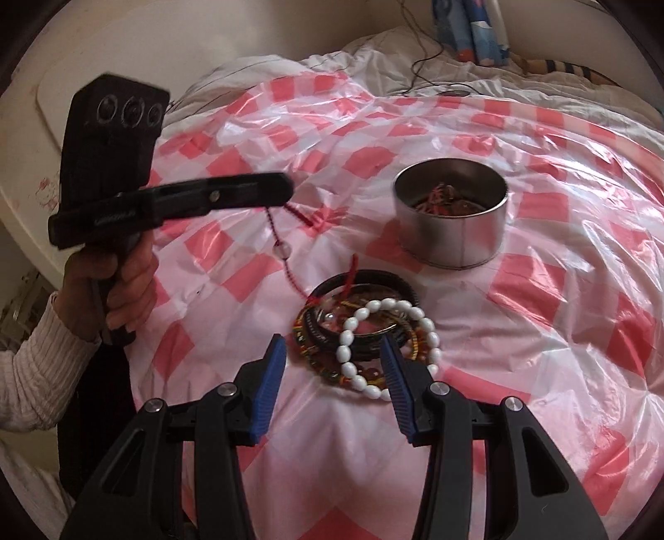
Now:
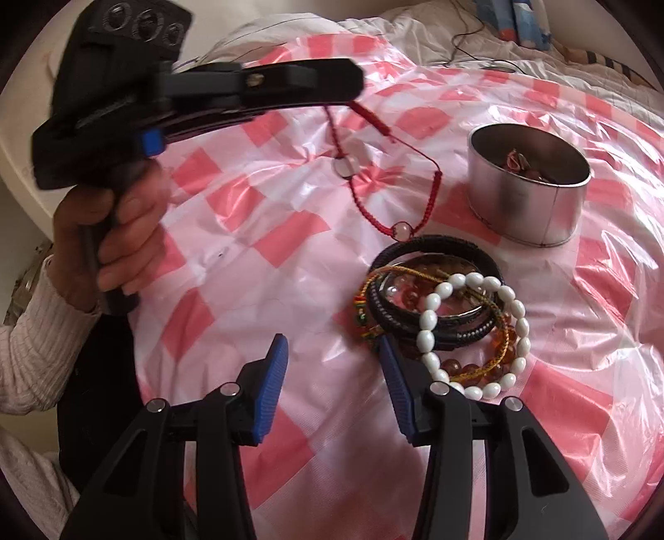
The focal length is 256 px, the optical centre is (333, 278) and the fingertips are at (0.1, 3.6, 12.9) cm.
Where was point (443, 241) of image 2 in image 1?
[369, 274]
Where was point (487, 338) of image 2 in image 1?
[406, 349]
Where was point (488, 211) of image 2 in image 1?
[412, 244]
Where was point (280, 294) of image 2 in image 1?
[242, 323]
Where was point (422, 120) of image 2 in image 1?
[368, 160]
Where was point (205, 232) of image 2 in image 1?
[184, 272]
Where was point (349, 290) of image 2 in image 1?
[293, 318]
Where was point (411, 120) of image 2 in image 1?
[358, 161]
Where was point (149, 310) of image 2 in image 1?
[141, 339]
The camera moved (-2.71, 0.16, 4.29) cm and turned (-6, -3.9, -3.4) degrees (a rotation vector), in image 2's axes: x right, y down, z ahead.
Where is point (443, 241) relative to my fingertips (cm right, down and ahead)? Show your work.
In image 1: (369, 274)
Lens distortion: too large to triangulate
Depth by eye ~ 13.9 cm
Right of the camera ~ 6.4 cm
Down from the camera ~ -2.2 cm
From the fingertips = (right, down, depth) - fingertips = (6.4, -2.2, 13.9) - (0.1, 3.6, 12.9) = (6.3, -5.8, 1.0) cm
Between the fingers? no
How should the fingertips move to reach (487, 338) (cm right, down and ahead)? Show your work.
In image 1: (406, 349)
Lens distortion: too large to triangulate
Depth by eye ~ 11.5 cm
Right of the camera ~ 8.2 cm
Down from the camera ~ 3.2 cm
From the fingertips = (right, down, depth) - fingertips = (8.2, 3.2, 11.5) - (0.1, 3.6, 12.9) = (8.1, -0.4, -1.4) cm
Between the fingers? no
